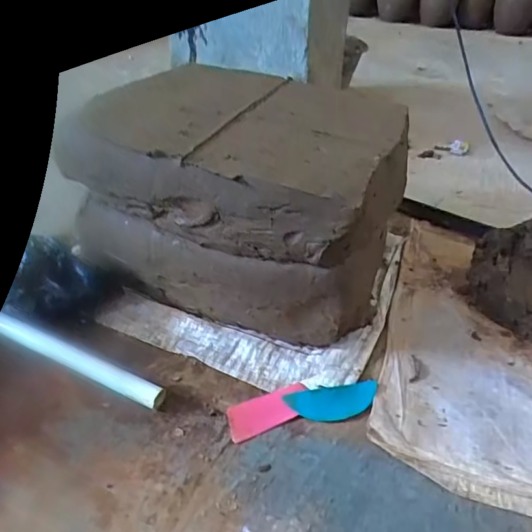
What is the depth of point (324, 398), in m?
0.605
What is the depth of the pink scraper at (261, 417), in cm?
60.3
